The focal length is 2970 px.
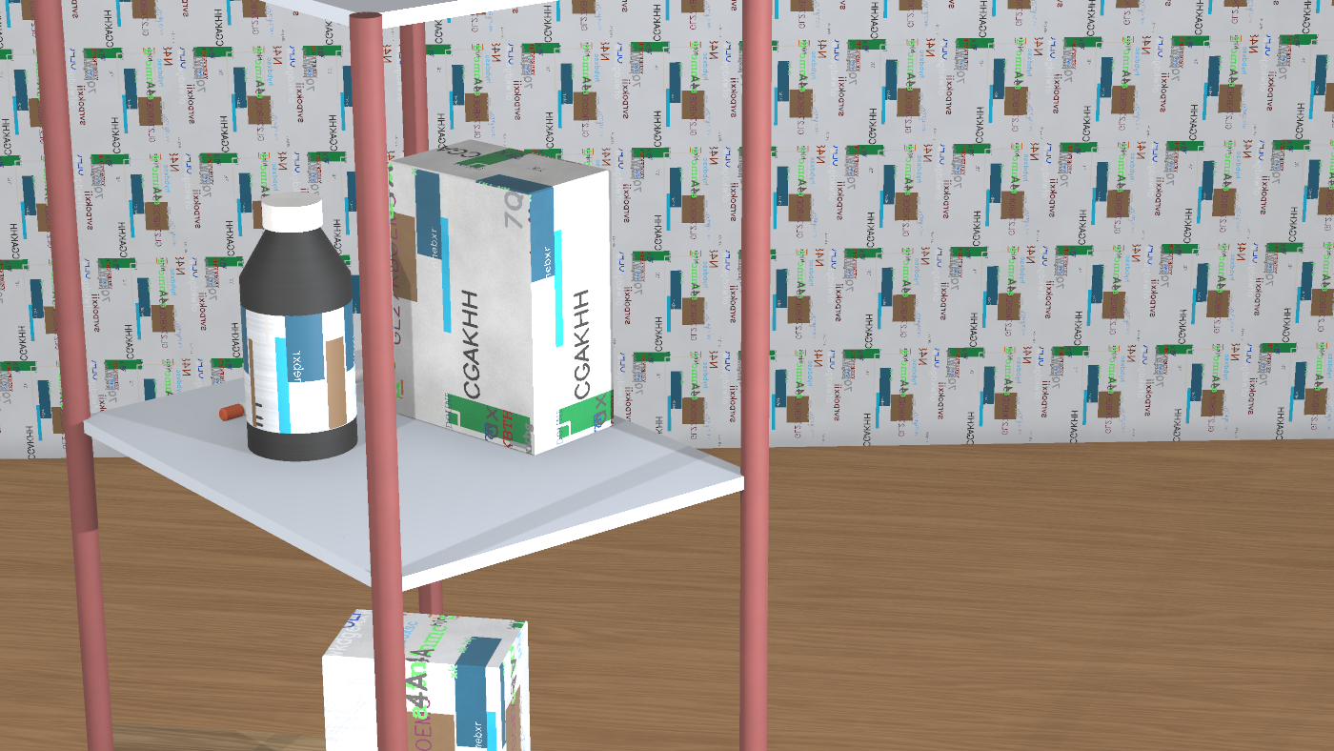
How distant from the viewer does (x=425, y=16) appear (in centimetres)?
128.9

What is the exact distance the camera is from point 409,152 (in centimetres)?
165.8

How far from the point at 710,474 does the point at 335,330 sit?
20.1 cm

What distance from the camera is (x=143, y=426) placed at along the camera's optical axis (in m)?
1.55

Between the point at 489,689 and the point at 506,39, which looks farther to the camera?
the point at 506,39

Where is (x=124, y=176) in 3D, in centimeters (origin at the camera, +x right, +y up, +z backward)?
(-78.4, 28.7, -429.4)

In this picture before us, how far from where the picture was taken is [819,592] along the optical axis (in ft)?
12.89

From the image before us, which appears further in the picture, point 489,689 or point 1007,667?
point 1007,667

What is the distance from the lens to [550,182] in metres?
1.48

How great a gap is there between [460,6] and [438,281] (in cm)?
25.2

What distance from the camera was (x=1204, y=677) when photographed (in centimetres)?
367.0

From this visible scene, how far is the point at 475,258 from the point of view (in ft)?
4.92

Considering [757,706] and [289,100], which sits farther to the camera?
[289,100]

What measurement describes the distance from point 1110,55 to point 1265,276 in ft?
1.37

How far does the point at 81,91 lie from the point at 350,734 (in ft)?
9.30

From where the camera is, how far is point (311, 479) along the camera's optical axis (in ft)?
4.85

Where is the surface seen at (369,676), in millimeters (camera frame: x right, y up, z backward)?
(-155, -157, -1549)

